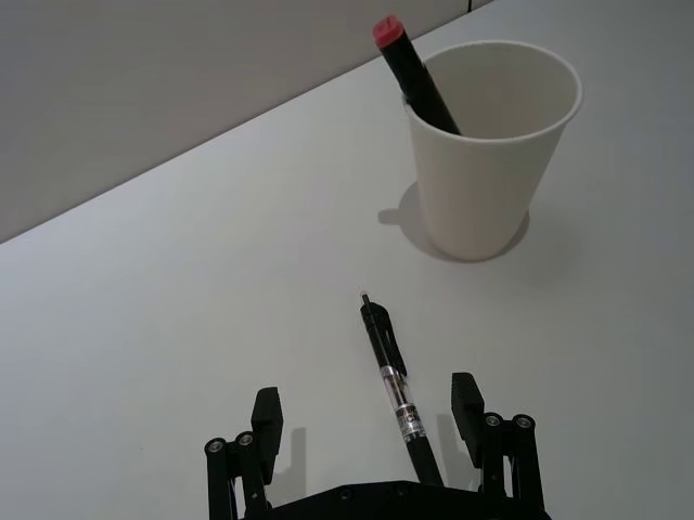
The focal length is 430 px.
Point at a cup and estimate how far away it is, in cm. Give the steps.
Location: (512, 94)
Edge pixels: (427, 232), (522, 44)
Apparent size = √((522 − 427)² + (232 − 44)²) = 211 px
Real size ≈ 12.3 cm
Depth = focal length × real size ÷ apparent size = 430 × 12.3 ÷ 211 = 25.1 cm
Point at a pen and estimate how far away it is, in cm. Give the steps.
Location: (420, 91)
Edge pixels: (400, 87), (428, 73)
Apparent size = √((428 − 400)² + (87 − 73)²) = 31 px
Real size ≈ 1.5 cm
Depth = focal length × real size ÷ apparent size = 430 × 1.5 ÷ 31 = 20.8 cm
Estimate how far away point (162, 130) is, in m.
0.37
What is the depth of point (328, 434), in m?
0.23
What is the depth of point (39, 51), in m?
0.29
